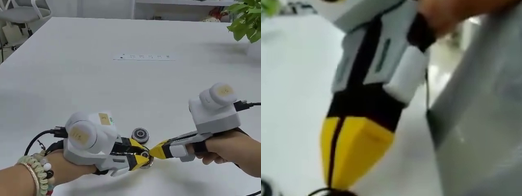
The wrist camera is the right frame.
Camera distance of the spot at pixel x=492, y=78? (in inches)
8.4
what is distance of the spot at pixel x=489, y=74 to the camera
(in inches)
8.5
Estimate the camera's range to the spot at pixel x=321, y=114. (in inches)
9.6
